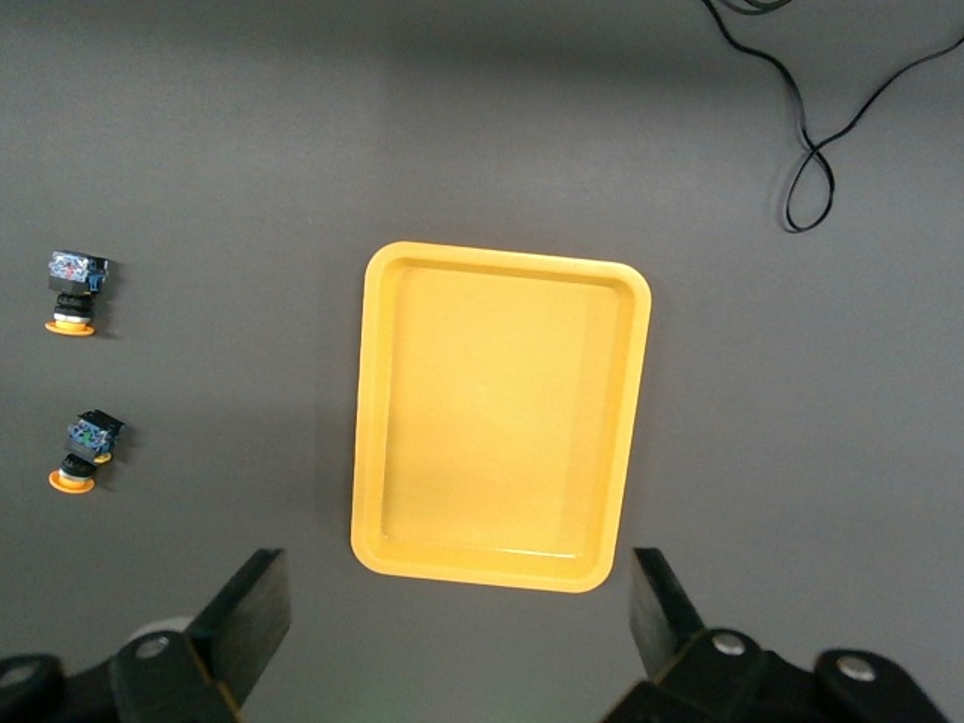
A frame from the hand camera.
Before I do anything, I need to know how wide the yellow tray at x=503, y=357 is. 26.3 centimeters.
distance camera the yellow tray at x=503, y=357 57.2 centimeters.
